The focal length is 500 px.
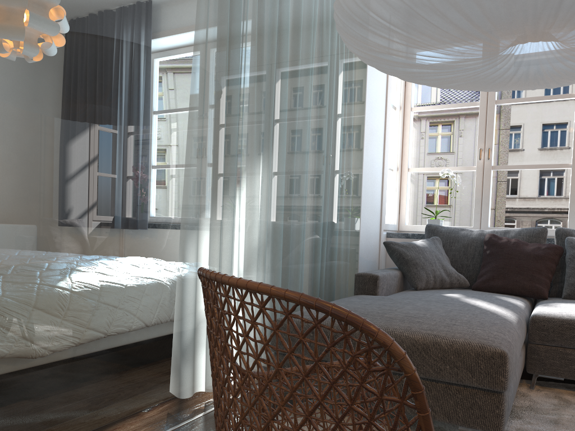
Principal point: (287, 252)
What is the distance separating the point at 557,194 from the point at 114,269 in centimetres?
5936

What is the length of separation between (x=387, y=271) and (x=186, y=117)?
5.76 feet

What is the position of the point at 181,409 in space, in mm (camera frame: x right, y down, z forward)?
(-423, 626, 1976)

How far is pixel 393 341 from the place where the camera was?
553 mm

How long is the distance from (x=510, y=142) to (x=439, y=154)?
780cm

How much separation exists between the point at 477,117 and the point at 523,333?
60.5 meters

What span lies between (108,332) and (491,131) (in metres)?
3.53

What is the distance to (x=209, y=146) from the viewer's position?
6.69 ft

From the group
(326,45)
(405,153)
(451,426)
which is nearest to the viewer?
(451,426)

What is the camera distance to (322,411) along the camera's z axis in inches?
25.1

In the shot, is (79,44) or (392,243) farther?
(392,243)

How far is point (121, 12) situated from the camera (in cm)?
161

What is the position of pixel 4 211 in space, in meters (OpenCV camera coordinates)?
(-0.75, -0.11, 1.31)

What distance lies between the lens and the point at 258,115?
2347mm

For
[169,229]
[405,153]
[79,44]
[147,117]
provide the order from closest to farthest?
1. [79,44]
2. [147,117]
3. [169,229]
4. [405,153]

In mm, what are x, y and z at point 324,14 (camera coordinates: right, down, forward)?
(215, -1398, 2908)

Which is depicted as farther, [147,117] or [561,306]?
[561,306]

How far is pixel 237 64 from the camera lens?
7.16ft

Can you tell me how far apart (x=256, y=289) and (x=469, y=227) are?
12.5 ft

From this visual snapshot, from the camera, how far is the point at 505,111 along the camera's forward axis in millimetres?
55063

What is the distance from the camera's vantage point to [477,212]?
411cm

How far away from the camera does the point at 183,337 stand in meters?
1.96

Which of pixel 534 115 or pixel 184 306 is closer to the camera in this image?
pixel 184 306
